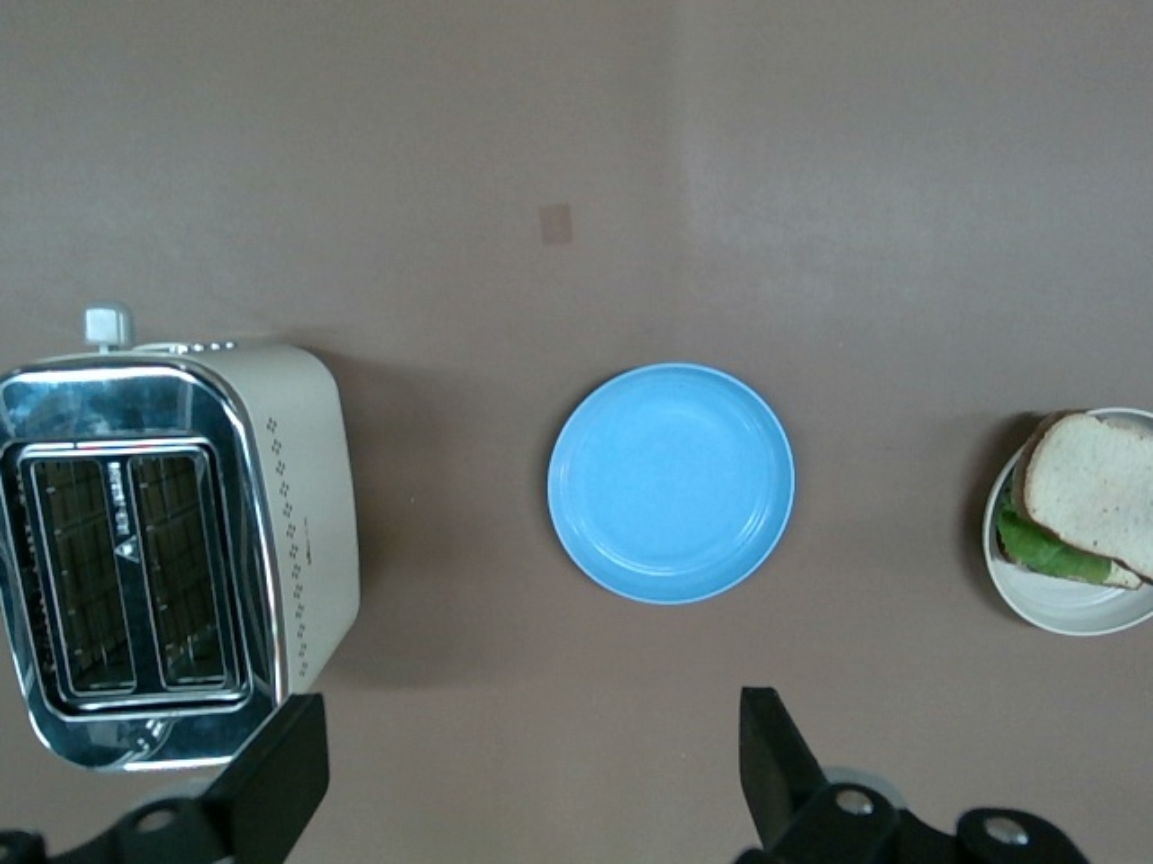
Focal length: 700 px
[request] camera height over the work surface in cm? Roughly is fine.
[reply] 56 cm.
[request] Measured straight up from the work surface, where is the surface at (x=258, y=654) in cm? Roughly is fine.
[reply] 18 cm.
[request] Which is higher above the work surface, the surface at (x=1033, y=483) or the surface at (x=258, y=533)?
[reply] The surface at (x=258, y=533).
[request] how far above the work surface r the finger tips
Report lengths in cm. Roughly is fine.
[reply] 41 cm.
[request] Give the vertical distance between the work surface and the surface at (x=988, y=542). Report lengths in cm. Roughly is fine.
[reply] 2 cm.
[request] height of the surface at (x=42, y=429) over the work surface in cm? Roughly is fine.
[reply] 19 cm.
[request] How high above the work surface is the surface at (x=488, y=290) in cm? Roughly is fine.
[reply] 0 cm.
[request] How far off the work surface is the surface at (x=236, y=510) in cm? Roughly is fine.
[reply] 18 cm.
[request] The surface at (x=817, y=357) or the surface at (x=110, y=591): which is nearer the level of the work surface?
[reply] The surface at (x=817, y=357).
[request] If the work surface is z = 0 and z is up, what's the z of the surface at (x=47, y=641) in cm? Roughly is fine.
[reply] 18 cm.
